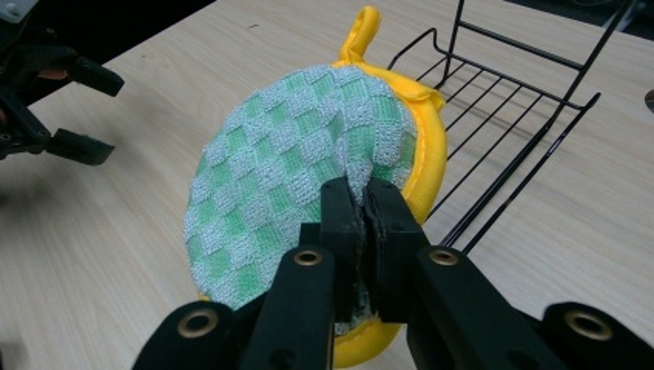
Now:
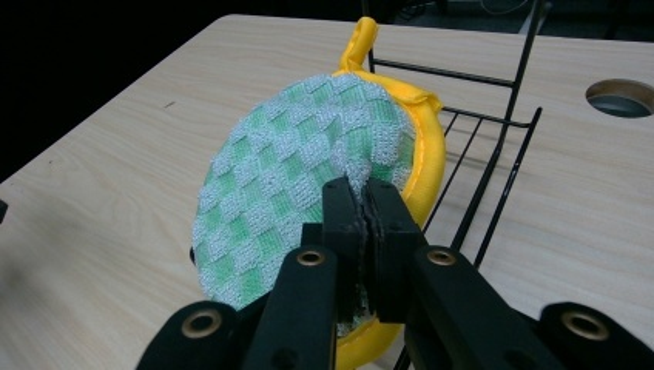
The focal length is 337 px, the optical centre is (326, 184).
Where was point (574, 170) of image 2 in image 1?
[610, 157]
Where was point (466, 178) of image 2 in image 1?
[512, 143]
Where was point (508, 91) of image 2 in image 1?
[571, 78]
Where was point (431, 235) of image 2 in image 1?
[470, 181]
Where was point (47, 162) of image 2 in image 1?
[140, 55]
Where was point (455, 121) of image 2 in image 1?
[516, 93]
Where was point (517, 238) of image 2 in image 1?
[543, 199]
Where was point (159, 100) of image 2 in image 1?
[244, 20]
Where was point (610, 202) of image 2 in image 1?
[632, 189]
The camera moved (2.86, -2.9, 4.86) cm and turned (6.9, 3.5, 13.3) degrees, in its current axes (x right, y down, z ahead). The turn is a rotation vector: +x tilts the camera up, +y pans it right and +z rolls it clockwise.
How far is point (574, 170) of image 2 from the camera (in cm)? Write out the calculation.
Same point in image 1: (610, 157)
Lens distortion: small
Without the rotation = (610, 157) rotated by (-6.9, -3.5, -13.3) degrees = (565, 139)
Shift in y = 139 - 170 = -31 px
Pixels from centre = 139 - 184 = -45 px
Depth = (focal length × move down - pixels from centre × move ahead) / shift = (337 × (-2.9) - (-45) × 4.86) / (-31) = (-977.3 - (-218.7)) / (-31) = -758.6 / (-31) = 24.5 cm
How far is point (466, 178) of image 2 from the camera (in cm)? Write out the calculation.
Same point in image 1: (512, 143)
Lens distortion: small
Without the rotation = (512, 143) rotated by (-6.9, -3.5, -13.3) degrees = (475, 147)
Shift in y = 147 - 178 = -31 px
Pixels from centre = 147 - 184 = -37 px
Depth = (focal length × move down - pixels from centre × move ahead) / shift = (337 × (-2.9) - (-37) × 4.86) / (-31) = (-977.3 - (-179.82)) / (-31) = -797.48 / (-31) = 25.7 cm
